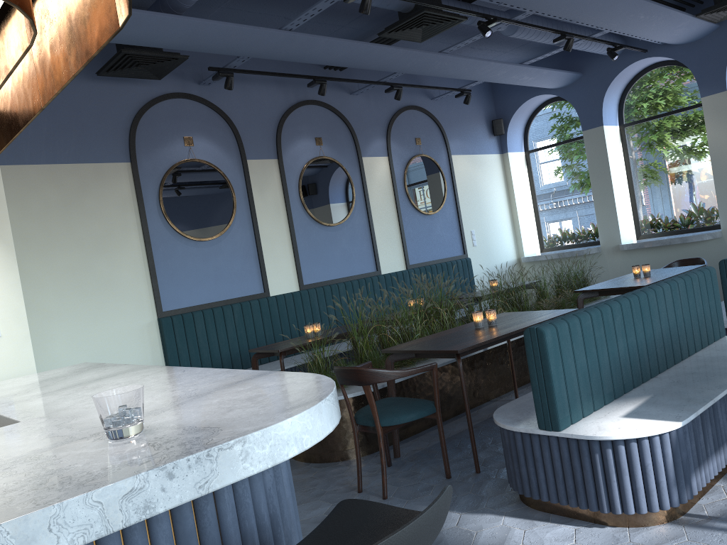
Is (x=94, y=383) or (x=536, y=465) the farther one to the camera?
(x=536, y=465)

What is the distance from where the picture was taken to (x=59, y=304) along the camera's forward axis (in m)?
5.53

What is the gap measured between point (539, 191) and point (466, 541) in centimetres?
810

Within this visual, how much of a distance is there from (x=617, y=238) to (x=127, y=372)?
7.85m

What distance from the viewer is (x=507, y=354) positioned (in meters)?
5.65

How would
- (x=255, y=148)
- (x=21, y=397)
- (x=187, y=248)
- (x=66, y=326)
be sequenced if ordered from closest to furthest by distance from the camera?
(x=21, y=397) < (x=66, y=326) < (x=187, y=248) < (x=255, y=148)

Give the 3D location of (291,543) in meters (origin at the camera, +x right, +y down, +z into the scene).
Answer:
(-0.19, 0.71, 1.66)

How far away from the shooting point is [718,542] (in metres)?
2.61

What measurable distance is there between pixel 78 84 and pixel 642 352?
526cm

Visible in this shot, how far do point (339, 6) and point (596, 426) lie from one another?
16.0 feet

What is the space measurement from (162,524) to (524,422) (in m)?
2.23

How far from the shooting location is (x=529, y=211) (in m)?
10.3

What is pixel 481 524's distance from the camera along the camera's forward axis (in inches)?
124

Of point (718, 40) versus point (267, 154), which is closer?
point (267, 154)

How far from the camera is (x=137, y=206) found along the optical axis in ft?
19.9

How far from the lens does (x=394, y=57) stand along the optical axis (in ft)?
21.5

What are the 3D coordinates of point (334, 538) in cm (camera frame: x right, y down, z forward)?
(-6, 55, 131)

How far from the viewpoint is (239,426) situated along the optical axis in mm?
1326

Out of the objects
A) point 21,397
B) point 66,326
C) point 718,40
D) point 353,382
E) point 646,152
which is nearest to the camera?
point 21,397

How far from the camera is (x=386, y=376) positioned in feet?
11.9

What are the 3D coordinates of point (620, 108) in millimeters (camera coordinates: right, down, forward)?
(3718, -2374, 9096)

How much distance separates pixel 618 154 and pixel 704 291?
17.6ft

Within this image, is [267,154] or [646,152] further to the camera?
[646,152]
